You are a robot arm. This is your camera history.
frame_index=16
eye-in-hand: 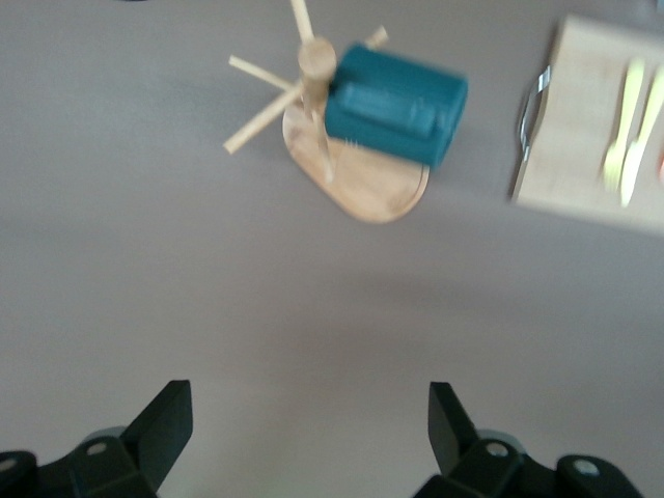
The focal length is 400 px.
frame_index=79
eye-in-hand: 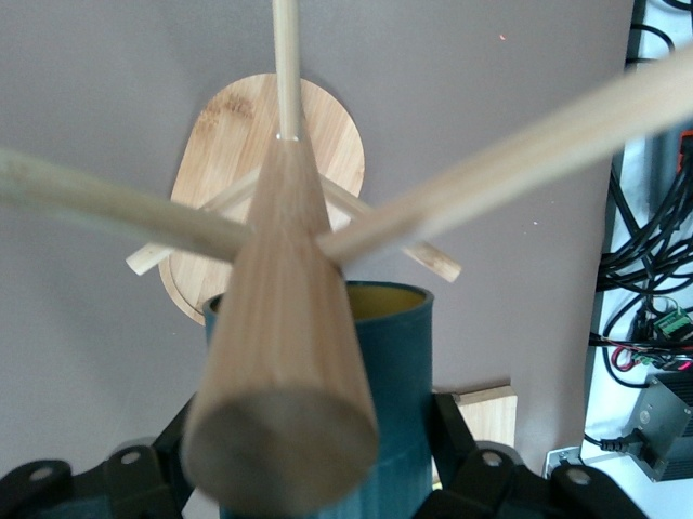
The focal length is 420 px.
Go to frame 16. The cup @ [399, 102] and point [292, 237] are 316 mm apart.
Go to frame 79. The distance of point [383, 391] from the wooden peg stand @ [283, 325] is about 64 mm.
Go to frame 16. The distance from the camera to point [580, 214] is 581 mm.
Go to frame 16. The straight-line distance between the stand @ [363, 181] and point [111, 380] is 475 mm.
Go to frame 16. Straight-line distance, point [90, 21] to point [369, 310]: 527 mm.
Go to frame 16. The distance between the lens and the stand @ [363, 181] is 550 mm.
